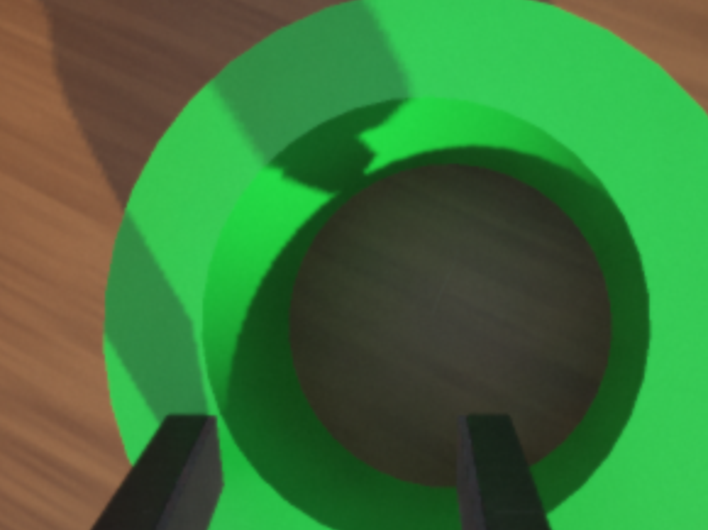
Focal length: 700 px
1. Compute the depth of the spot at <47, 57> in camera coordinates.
Approx. 19.6 centimetres
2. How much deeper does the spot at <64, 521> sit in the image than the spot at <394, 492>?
Approx. 3.1 centimetres
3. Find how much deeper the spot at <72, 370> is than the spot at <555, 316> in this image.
Approx. 2.7 centimetres
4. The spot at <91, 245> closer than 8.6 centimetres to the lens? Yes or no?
No
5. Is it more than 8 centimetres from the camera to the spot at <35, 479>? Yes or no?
Yes
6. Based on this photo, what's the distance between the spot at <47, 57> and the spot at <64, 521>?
Approx. 12.3 centimetres
